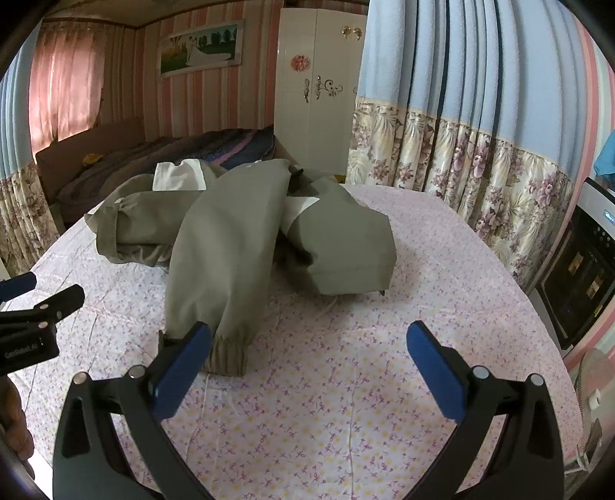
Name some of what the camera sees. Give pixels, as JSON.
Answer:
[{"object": "dark appliance", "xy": [584, 269]}]

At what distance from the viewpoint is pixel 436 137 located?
22.02 inches

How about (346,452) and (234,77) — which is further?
(234,77)

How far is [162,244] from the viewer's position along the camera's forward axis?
0.809 feet

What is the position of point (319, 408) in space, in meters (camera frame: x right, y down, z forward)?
(0.009, 0.133, 0.171)

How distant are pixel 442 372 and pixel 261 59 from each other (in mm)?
3479

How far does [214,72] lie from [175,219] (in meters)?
3.38

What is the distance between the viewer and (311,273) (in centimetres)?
23.4

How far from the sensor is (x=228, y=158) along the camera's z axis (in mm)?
1529

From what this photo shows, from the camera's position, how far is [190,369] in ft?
0.26

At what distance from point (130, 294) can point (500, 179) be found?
2.988ft

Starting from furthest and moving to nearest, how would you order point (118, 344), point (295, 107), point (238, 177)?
point (295, 107) > point (238, 177) > point (118, 344)

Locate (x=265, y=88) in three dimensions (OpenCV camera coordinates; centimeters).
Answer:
(-57.6, -219.0, 255.7)

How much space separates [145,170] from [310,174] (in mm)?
1599

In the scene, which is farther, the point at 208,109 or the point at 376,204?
the point at 208,109

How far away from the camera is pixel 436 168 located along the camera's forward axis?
596 millimetres

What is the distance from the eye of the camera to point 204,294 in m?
0.18

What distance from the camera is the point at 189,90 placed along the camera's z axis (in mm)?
2445
